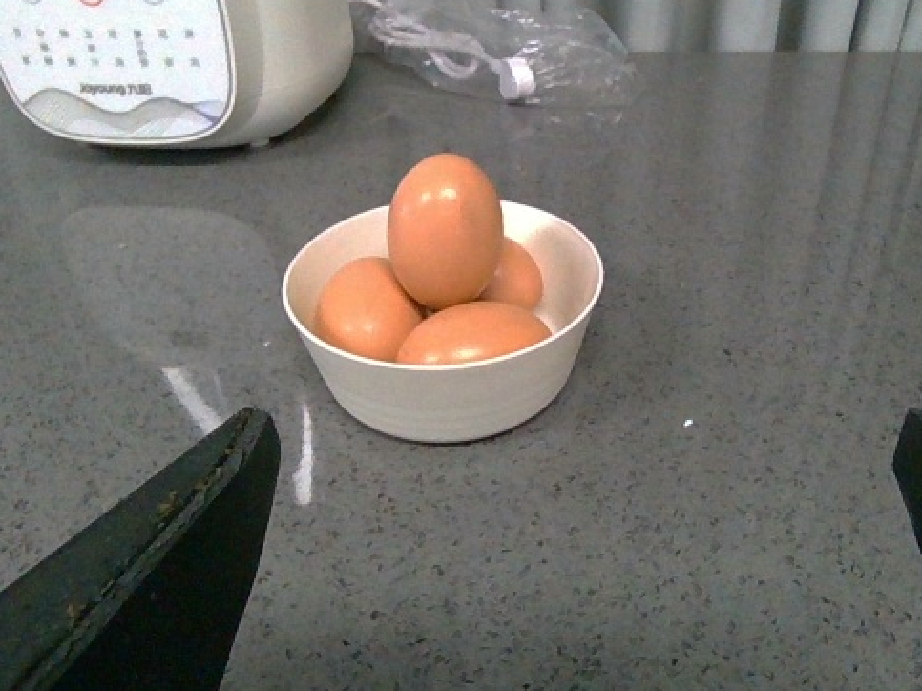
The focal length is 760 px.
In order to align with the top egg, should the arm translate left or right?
left

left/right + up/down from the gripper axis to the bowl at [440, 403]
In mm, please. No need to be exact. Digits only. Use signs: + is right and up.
[-32, -96]

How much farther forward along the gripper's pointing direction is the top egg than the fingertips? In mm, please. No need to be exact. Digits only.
158

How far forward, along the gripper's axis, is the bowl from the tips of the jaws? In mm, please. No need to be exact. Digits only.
116

